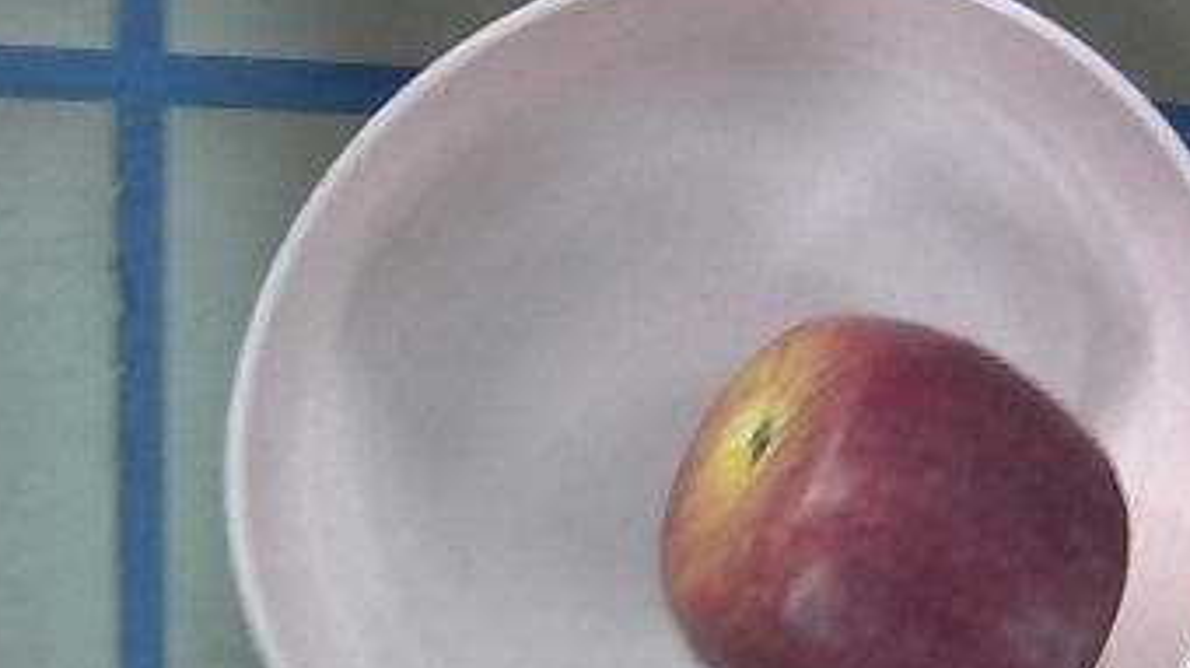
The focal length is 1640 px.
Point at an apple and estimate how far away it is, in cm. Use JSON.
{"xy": [890, 522], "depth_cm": 26.1}
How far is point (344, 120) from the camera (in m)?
0.315
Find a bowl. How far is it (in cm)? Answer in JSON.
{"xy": [705, 148], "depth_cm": 31.4}
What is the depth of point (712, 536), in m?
0.281
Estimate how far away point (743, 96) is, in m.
0.309
